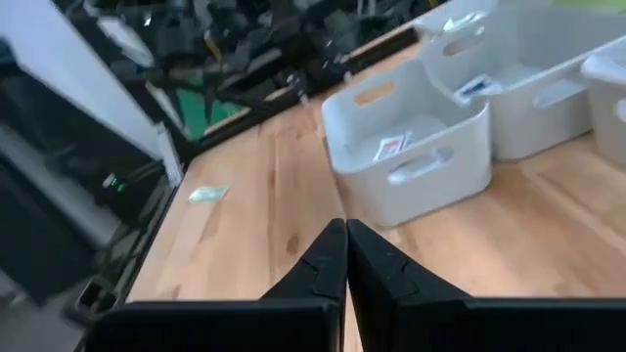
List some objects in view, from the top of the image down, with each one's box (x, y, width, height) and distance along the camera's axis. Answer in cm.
1. white plastic bin: [420, 6, 206, 153], 41.1 cm
2. small white packet: [443, 11, 43, 21], 52.0 cm
3. white plastic bin: [322, 60, 169, 167], 26.5 cm
4. small white packet: [455, 74, 47, 30], 42.4 cm
5. small white packet: [374, 136, 30, 25], 40.4 cm
6. small white packet: [189, 187, 40, 17], 56.8 cm

